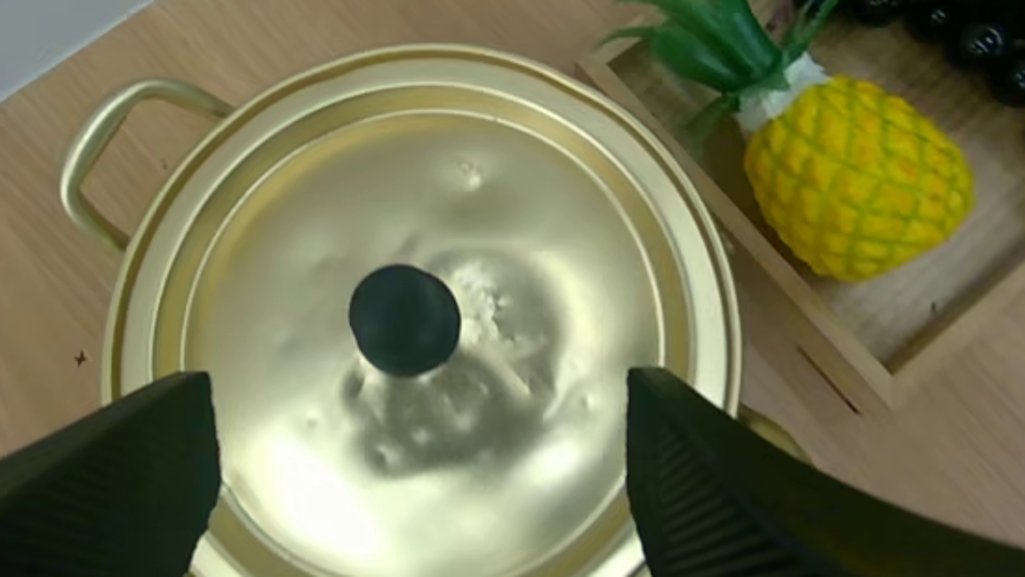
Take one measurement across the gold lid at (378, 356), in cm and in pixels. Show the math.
Physical size ≈ 16.9 cm
Edges: (103, 356), (737, 356)
Apparent size = 737 − 103 = 634 px
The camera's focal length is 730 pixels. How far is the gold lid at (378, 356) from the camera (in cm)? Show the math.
Depth = focal length × physical size / apparent size = 730 × 16.9 / 634 = 19.5 cm
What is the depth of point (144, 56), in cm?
30.5
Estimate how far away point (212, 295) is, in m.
0.205
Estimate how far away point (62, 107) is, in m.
0.300
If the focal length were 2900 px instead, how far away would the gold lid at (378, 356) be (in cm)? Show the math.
Depth = focal length × physical size / apparent size = 2900 × 16.9 / 634 = 77.3 cm
